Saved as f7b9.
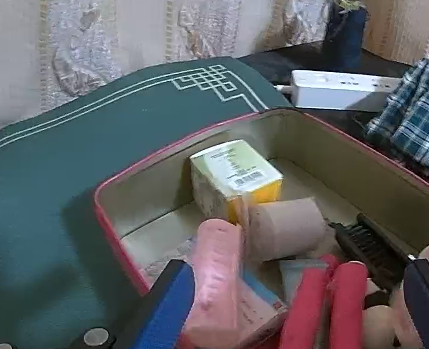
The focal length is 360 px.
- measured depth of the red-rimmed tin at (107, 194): 8.8 inches
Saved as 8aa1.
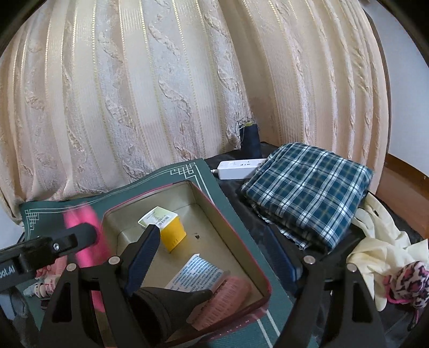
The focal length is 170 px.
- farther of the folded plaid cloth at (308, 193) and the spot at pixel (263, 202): the spot at pixel (263, 202)
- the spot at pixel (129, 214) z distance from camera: 11.1 inches
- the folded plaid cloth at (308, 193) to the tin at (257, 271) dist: 5.4 inches
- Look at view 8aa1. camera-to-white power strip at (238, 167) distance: 14.5 inches
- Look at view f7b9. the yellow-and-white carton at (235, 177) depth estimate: 9.4 inches
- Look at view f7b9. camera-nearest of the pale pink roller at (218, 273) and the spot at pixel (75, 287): the pale pink roller at (218, 273)
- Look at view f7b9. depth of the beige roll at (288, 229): 8.4 inches
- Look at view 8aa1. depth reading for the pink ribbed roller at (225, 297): 5.1 inches
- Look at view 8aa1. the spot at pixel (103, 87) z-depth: 11.2 inches
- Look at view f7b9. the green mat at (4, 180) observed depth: 12.4 inches
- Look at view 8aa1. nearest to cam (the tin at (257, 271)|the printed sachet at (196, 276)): the tin
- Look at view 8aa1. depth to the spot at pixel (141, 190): 16.4 inches
